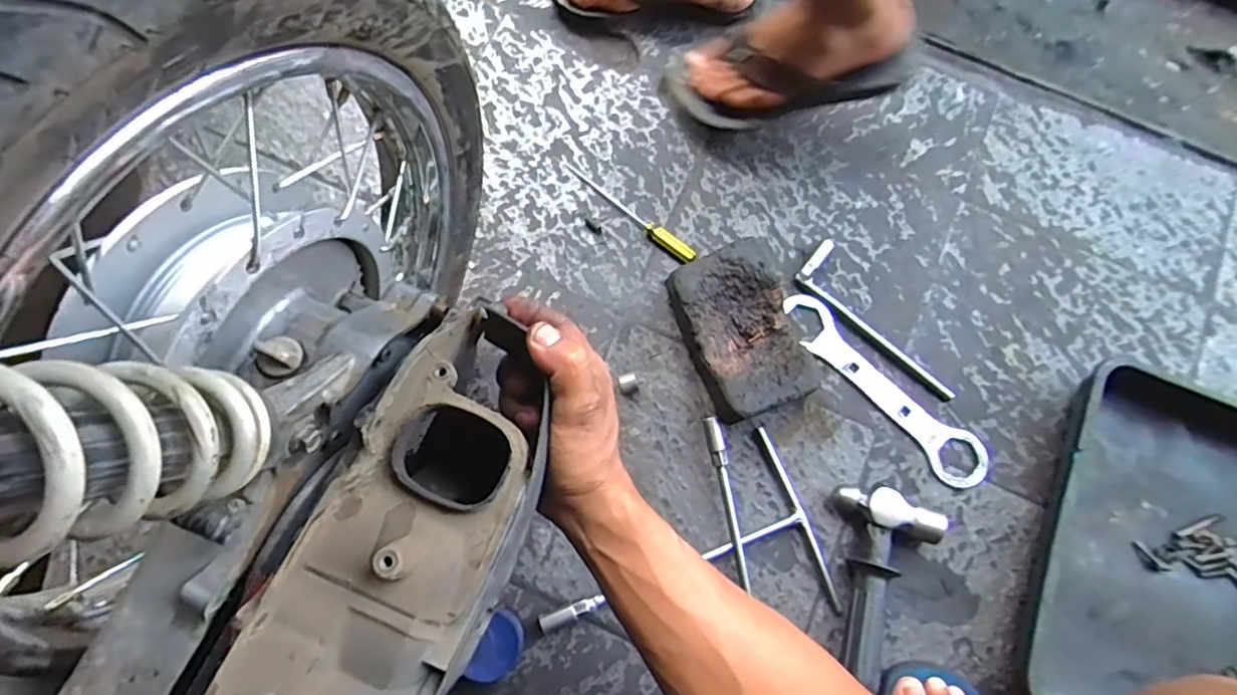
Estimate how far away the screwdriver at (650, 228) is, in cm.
69.5
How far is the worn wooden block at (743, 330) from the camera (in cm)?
63.5
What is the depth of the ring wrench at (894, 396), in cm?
65.1
